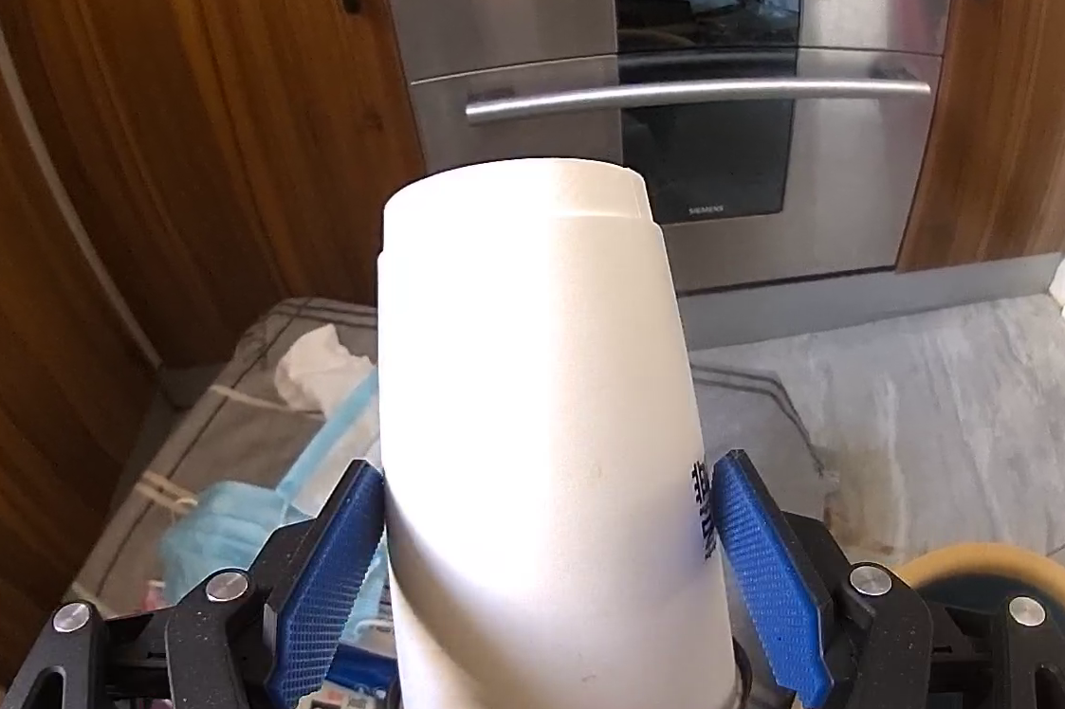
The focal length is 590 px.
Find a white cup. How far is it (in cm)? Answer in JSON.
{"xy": [559, 581], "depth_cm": 9.3}
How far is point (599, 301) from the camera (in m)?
0.104
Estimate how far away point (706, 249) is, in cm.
68.4
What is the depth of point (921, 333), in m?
0.778
